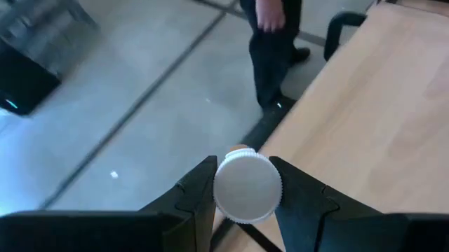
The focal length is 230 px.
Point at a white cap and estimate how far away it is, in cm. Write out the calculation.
Location: (247, 182)
Edge pixels: (228, 216), (267, 158)
Size in the image = sqrt((267 - 228)**2 + (216 - 158)**2) = 70 px
Real size ~ 2.6 cm
Depth = focal length * real size / size in the image = 230 * 2.6 / 70 = 8.5 cm
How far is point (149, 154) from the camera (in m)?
1.546
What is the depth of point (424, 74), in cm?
29.0
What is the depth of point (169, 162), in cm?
148.0
